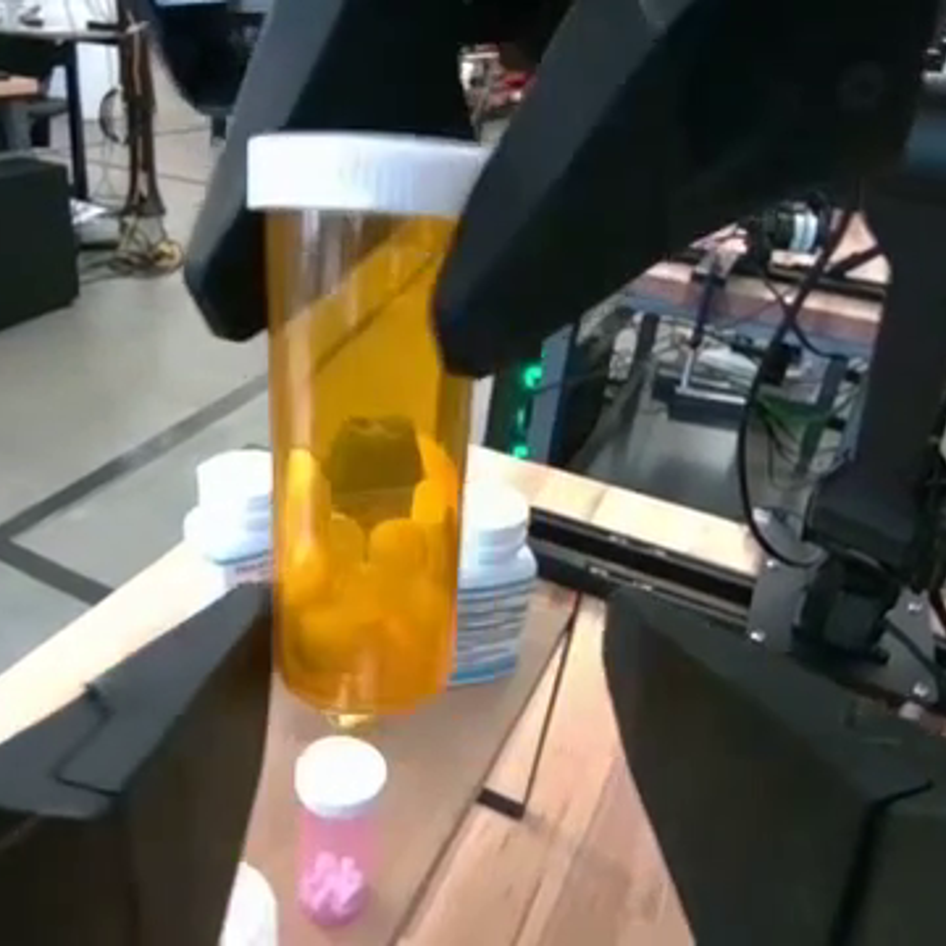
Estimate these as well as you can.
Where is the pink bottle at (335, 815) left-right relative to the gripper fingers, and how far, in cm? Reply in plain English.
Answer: To line the gripper up with the pink bottle at (335, 815), it needs to move 2.4 cm to the left.
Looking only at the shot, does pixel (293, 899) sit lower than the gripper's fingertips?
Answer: Yes.
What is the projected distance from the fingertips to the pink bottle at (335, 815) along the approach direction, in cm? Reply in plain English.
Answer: Along the tool axis, the pink bottle at (335, 815) sits beyond the tool tip by 10.8 cm.
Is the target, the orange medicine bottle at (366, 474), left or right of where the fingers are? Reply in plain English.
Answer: Horizontally, the orange medicine bottle at (366, 474) is offset from the gripper to the left.
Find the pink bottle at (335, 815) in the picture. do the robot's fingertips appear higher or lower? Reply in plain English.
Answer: The robot's fingertips are higher in the picture.
